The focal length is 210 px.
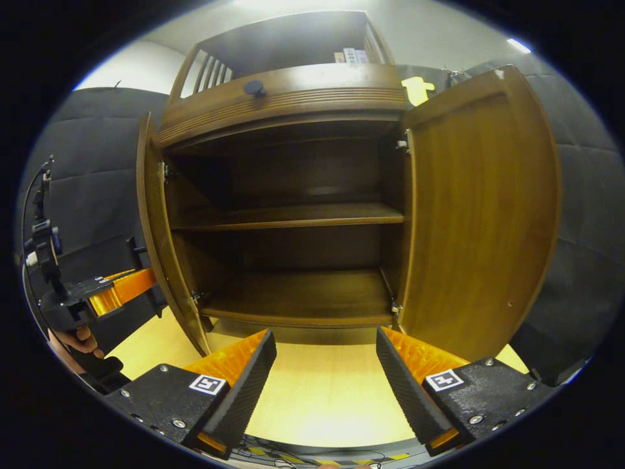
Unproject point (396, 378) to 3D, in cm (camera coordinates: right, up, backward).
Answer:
(4.5, -9.1, -8.2)

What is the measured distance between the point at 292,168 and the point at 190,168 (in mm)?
332

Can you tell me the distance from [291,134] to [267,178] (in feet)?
0.819

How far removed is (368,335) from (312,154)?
0.654 meters

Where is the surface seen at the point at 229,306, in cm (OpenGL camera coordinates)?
(-24.2, -23.3, -53.5)

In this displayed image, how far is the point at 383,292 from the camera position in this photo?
0.551 meters

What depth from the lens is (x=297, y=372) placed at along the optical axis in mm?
388

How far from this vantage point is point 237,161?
2.236 ft

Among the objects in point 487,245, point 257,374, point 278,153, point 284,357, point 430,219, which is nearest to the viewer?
point 257,374

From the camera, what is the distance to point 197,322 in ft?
1.546

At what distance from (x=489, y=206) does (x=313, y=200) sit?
571 millimetres

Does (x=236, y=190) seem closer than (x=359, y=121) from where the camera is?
No

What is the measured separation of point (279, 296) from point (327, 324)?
0.622 feet

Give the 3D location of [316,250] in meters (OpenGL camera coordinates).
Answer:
(0.015, -0.066, -0.760)

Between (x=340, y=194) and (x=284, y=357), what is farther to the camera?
(x=340, y=194)

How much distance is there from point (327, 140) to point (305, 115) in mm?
310

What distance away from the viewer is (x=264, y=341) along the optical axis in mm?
124

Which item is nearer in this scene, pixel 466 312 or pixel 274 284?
pixel 466 312

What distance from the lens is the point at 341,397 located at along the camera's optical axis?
0.304 m

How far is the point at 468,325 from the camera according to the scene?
0.556ft

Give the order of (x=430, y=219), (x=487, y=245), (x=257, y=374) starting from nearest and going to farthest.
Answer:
(x=257, y=374) → (x=487, y=245) → (x=430, y=219)

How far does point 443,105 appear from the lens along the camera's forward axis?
17.4 cm

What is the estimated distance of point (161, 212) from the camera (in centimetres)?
39.0
